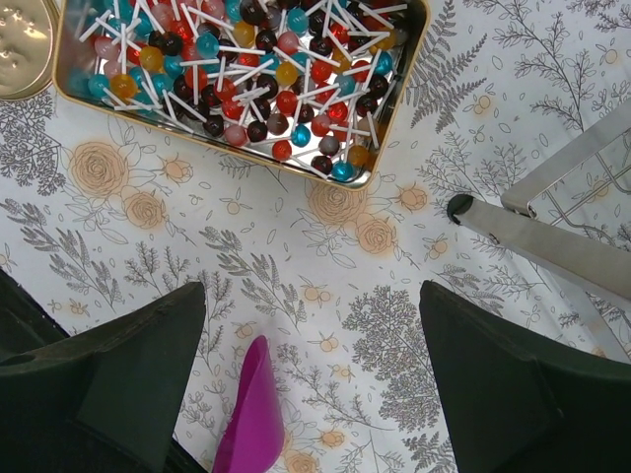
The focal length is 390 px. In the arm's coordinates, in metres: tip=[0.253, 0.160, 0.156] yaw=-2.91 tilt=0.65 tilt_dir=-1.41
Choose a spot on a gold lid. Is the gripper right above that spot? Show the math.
Gold lid: at (27, 22)
Spot straight below the gripper: (304, 223)
Gap right in the image ~ -0.172 m
Gap up in the image ~ 0.131 m
Image right, in the arm's axes = (cos(yaw), sin(yaw)) = (cos(-2.91), sin(-2.91)) = (-0.973, -0.230)
Image up, in the arm's axes = (-sin(yaw), cos(yaw)) = (0.230, -0.973)
Move = gap right * image right + gap up * image up = -0.172 * (-0.973, -0.230) + 0.131 * (0.230, -0.973) = (0.197, -0.088) m
Target = tip + move = (0.253, 0.160) + (0.197, -0.088) = (0.450, 0.072) m
Length of the move = sqrt(0.197**2 + (-0.088)**2) = 0.216 m
Lined up (within 0.02 m)? 0.216 >= 0.02, so no
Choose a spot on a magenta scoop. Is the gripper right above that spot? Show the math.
Magenta scoop: at (250, 445)
Spot straight below the gripper: (304, 223)
Gap right in the image ~ -0.039 m
Gap up in the image ~ -0.149 m
Image right, in the arm's axes = (cos(yaw), sin(yaw)) = (cos(-2.91), sin(-2.91)) = (-0.973, -0.230)
Image up, in the arm's axes = (-sin(yaw), cos(yaw)) = (0.230, -0.973)
Move = gap right * image right + gap up * image up = -0.039 * (-0.973, -0.230) + (-0.149) * (0.230, -0.973) = (0.004, 0.154) m
Target = tip + move = (0.253, 0.160) + (0.004, 0.154) = (0.257, 0.314) m
Length of the move = sqrt(0.004**2 + 0.154**2) = 0.154 m
Lined up (within 0.02 m)? 0.154 >= 0.02, so no
